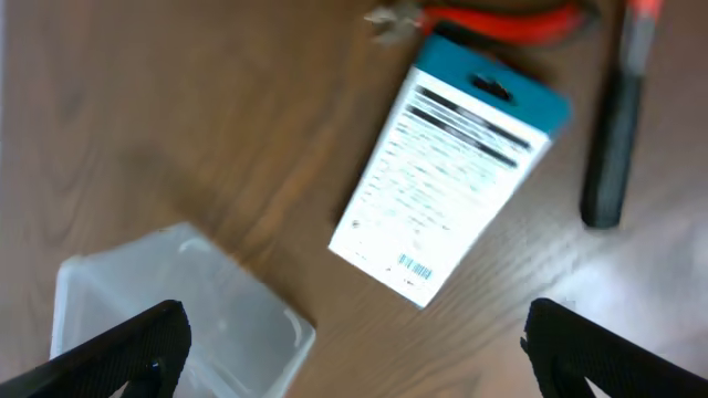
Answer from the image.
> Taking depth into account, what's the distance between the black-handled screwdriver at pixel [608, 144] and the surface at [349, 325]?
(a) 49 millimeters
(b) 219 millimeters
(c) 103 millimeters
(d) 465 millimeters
(b) 219 millimeters
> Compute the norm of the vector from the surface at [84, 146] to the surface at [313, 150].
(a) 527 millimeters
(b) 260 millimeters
(b) 260 millimeters
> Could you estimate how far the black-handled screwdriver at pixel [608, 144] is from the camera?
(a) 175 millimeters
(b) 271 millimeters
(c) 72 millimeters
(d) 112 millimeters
(a) 175 millimeters
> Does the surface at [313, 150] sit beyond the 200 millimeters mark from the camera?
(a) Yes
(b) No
(a) Yes
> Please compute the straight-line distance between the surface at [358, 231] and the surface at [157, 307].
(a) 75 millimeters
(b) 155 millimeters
(b) 155 millimeters
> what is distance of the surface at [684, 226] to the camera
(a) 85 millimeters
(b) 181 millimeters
(b) 181 millimeters
